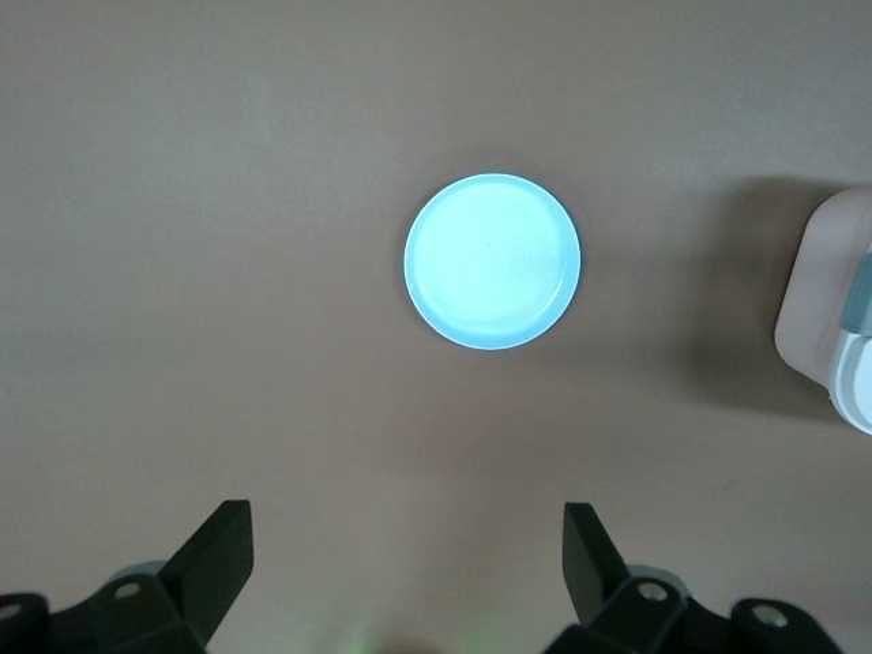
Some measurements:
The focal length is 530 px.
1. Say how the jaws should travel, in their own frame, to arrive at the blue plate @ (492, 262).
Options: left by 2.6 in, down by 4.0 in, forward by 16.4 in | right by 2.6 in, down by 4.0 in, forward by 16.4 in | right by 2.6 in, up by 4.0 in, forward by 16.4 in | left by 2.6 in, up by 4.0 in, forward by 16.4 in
right by 2.6 in, up by 4.0 in, forward by 16.4 in
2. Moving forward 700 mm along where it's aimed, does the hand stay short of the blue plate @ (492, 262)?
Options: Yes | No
No
